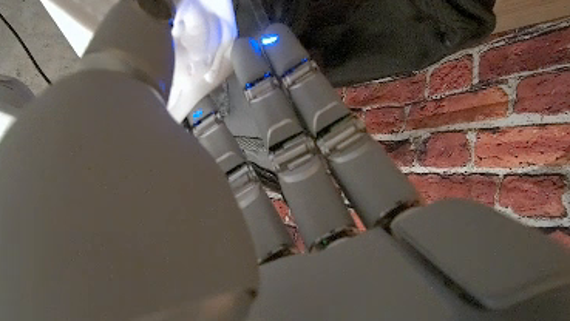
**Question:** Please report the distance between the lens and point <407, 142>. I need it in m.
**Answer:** 0.734 m.

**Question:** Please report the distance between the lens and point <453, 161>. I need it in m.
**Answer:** 0.664 m.

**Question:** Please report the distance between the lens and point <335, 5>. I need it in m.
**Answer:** 0.325 m.

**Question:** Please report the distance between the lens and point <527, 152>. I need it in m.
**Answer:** 0.585 m.

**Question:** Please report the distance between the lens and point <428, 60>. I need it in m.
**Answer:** 0.340 m.

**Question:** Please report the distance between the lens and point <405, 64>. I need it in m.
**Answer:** 0.354 m.

